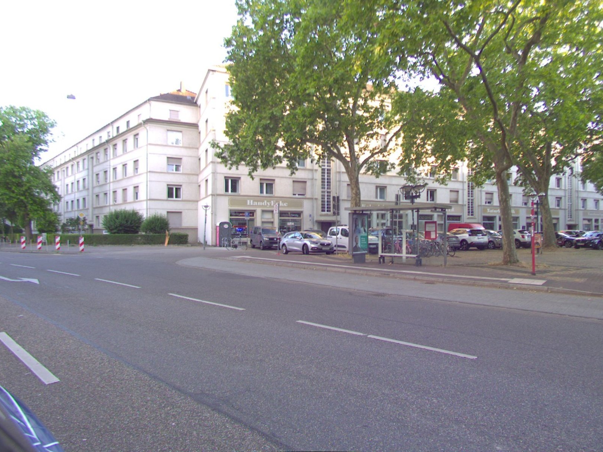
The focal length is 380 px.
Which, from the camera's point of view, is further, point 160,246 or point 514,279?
point 160,246

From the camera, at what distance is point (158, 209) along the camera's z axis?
42.6 m

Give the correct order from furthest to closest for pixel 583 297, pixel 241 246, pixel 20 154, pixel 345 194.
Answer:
1. pixel 20 154
2. pixel 345 194
3. pixel 241 246
4. pixel 583 297

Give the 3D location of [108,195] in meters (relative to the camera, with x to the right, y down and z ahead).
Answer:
(-26.03, -3.97, 52.16)

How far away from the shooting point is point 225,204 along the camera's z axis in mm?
36494

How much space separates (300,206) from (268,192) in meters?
3.67

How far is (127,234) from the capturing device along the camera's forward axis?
3840 cm

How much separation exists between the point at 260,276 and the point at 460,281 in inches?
271

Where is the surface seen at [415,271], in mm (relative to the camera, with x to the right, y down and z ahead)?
(4394, 1669, 14211)

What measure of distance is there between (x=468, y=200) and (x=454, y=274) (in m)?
40.9

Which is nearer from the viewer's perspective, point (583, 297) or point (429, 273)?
point (583, 297)

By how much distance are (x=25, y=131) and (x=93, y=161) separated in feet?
40.1

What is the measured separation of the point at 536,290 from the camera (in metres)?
10.3

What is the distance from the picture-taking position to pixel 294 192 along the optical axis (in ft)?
130

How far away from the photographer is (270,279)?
43.4 ft

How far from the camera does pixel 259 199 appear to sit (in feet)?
124

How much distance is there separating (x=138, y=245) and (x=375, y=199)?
2552 cm

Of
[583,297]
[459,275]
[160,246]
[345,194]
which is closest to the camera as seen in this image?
[583,297]

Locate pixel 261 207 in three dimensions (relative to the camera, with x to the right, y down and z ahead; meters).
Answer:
(-3.94, -1.81, 37.88)

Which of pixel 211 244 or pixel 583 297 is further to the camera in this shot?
pixel 211 244

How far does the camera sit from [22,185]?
4644 cm

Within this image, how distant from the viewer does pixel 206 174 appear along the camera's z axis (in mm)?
38313

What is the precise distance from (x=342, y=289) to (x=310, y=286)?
0.98 meters
